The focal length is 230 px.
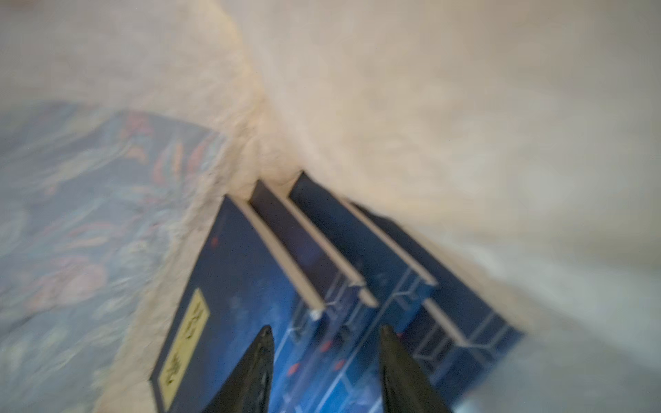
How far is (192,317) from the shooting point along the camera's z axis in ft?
0.582

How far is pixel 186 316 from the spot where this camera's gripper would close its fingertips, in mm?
147

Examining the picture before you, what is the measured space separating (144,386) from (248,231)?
16.9 centimetres

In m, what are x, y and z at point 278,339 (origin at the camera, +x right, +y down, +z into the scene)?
(-0.024, 0.063, 0.116)

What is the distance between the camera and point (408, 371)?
0.226 ft

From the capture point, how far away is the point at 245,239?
148 mm

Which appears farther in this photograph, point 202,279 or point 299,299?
point 202,279

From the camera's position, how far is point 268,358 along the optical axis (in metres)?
0.085

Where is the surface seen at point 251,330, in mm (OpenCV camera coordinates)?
(-42, 67, 132)

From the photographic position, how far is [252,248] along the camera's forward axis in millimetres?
142

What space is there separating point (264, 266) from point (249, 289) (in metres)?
0.018

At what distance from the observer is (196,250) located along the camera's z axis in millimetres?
175

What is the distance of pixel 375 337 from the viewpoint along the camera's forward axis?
106 mm

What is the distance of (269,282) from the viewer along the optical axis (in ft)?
0.417

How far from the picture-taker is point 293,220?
0.141 metres

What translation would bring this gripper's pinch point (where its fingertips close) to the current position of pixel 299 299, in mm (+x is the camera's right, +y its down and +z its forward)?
(-13, -8, 16)

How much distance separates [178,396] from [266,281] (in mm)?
125

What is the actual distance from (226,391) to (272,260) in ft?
0.228

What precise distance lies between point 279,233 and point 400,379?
0.097 m

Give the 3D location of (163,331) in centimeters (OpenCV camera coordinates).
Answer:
(-13.2, 9.6, 18.8)

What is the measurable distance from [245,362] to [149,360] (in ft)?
0.598

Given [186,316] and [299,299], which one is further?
[186,316]
